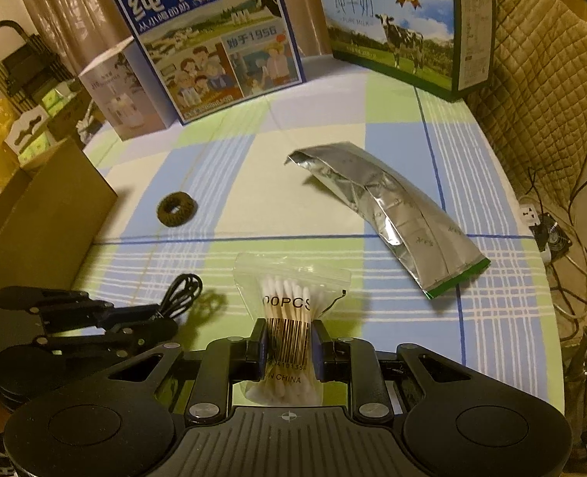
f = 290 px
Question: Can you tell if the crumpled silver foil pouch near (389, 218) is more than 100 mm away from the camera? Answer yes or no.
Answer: yes

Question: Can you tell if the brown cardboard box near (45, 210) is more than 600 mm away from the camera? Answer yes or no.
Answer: no

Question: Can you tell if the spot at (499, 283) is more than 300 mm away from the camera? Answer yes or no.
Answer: no

